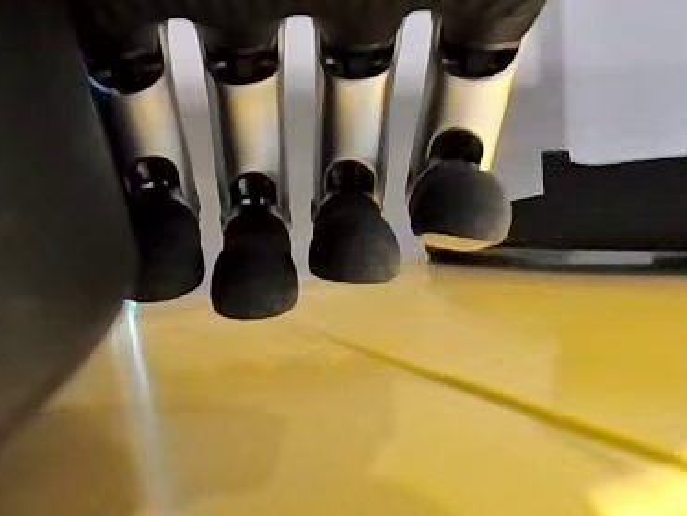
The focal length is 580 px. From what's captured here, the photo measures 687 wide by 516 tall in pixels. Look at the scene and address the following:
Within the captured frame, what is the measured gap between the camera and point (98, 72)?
92 millimetres

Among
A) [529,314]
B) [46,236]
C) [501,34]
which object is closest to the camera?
[46,236]

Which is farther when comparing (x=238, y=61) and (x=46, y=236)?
(x=238, y=61)

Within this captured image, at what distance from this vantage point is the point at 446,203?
0.11 m

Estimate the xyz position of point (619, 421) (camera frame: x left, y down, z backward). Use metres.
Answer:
(-0.058, 0.035, -0.127)

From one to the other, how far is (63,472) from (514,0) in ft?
0.46

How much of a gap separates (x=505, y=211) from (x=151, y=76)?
0.07 meters

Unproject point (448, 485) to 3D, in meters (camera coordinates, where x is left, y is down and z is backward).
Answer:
(-0.020, 0.043, -0.109)

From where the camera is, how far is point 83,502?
0.423 ft

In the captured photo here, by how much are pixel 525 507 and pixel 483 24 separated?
0.08 metres

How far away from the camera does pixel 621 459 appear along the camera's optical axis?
0.365 feet

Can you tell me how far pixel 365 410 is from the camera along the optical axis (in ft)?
0.47

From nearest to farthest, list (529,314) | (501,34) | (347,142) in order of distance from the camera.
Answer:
(501,34) → (347,142) → (529,314)

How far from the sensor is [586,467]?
110 mm

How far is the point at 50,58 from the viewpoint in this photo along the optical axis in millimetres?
62

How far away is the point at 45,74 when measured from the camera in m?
0.06

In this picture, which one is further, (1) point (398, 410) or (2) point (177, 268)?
(1) point (398, 410)

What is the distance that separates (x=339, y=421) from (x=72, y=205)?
0.296ft

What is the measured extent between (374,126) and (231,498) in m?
0.09

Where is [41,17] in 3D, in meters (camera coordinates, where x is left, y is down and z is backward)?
(0.032, -0.025, -0.061)

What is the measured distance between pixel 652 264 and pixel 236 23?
27.9 centimetres

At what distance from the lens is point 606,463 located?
0.11m

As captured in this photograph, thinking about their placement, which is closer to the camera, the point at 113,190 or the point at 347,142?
the point at 113,190
